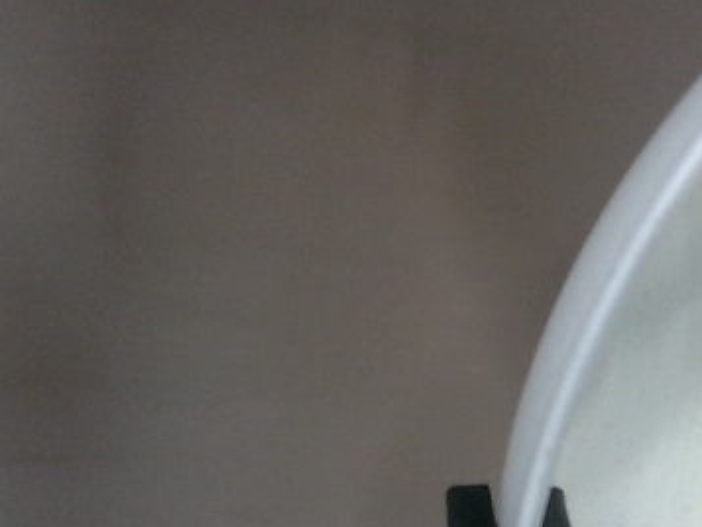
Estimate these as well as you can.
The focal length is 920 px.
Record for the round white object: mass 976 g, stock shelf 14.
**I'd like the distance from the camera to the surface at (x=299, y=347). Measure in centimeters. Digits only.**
25.7

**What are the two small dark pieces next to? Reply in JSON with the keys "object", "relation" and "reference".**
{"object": "two small dark pieces", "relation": "next to", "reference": "rim of the round white object"}

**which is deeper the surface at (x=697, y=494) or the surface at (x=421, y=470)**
surface at (x=421, y=470)

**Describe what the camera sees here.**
A plain, blurry grey-brown surface fills most of the view. Part of a round white object with a raised rim comes in from the right. Two small dark pieces, probably the gripper's fingertips, sit on either side of the rim at the bottom edge.

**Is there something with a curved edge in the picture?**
Yes, there is.

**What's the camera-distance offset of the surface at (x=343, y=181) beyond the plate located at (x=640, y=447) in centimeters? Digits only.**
6.9

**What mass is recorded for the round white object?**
976 g

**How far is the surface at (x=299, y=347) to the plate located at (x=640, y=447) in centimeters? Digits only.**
10.7

